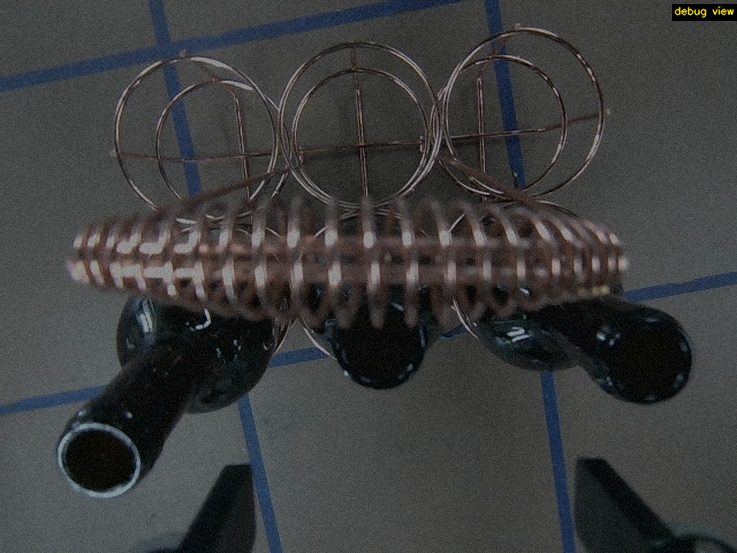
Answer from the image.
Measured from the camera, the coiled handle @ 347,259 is 146 mm away.
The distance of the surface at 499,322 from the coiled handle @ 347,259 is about 127 mm.
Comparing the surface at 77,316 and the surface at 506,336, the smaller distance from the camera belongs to the surface at 506,336.
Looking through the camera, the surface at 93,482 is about 158 mm away.
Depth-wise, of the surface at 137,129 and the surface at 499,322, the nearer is the surface at 499,322.
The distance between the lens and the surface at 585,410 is 420 mm.
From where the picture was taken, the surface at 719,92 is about 384 mm away.
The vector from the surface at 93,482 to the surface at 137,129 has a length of 296 mm.
